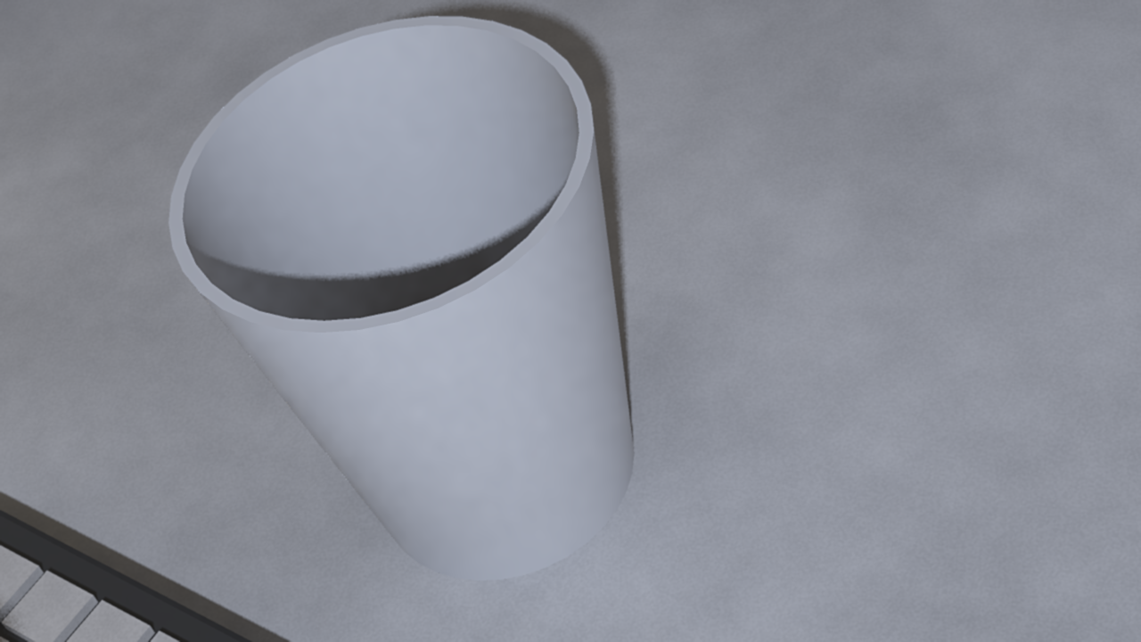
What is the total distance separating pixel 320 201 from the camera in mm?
468

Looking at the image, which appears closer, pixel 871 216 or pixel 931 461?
pixel 931 461

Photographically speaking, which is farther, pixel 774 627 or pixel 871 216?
pixel 871 216

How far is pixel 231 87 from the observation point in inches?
24.40

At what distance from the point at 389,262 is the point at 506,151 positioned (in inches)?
1.72

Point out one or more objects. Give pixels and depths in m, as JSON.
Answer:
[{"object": "cup", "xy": [406, 218], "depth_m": 0.482}]

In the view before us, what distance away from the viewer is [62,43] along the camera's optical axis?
654mm

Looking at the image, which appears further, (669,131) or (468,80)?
(669,131)

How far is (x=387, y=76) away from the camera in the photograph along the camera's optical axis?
0.46m

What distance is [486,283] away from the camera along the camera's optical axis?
392mm

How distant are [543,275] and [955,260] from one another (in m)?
0.15

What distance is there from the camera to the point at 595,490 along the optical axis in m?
0.47

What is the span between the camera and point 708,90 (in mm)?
571

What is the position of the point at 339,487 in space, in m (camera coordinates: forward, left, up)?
(0.507, 0.057, -0.041)

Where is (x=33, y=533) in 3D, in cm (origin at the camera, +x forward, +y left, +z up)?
(50.1, 13.1, -5.2)

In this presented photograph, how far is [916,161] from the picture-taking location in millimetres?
535

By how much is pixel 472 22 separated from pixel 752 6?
16.5 centimetres

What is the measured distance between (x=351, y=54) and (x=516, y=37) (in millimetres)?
40
